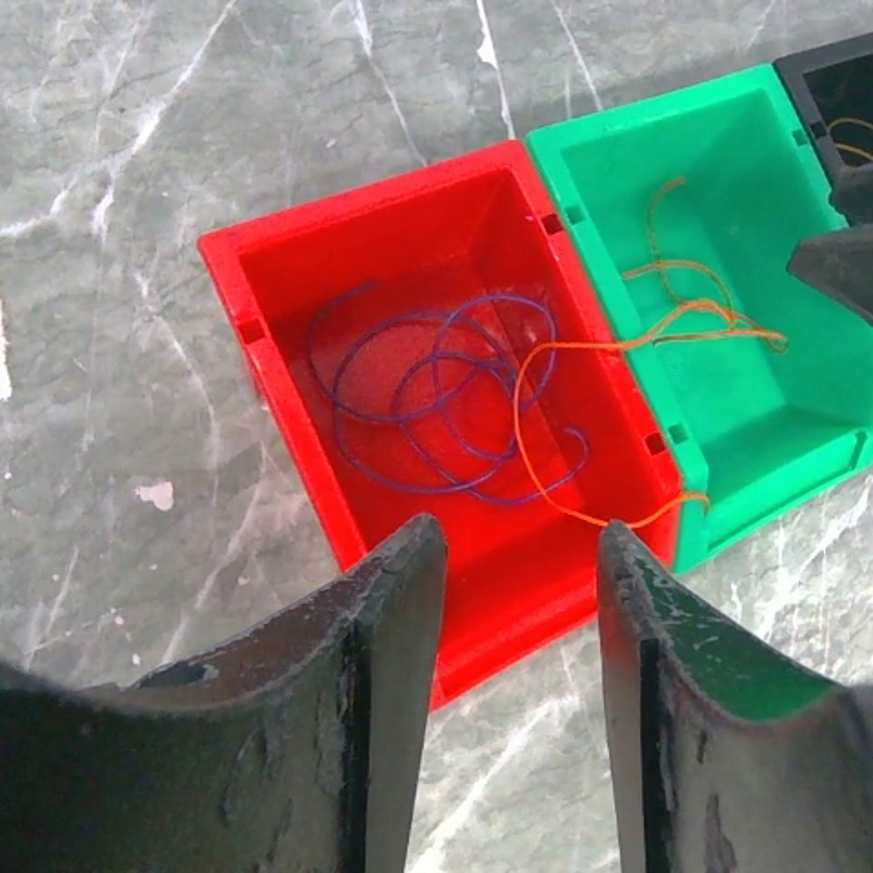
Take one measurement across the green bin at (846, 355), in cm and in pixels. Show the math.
Physical span ≈ 18.2 cm
Edge pixels: (663, 95), (806, 500)
Apparent span = √((806 - 663)² + (500 - 95)²) = 430 px
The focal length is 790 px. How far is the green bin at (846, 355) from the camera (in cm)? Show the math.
Depth = focal length · physical span / apparent span = 790 · 18.2 / 430 = 33.4 cm
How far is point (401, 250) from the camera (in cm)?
31.6
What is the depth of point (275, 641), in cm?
8.7
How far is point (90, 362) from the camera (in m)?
0.305
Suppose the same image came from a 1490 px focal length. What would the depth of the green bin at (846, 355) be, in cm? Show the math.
Depth = focal length · physical span / apparent span = 1490 · 18.2 / 430 = 63.1 cm
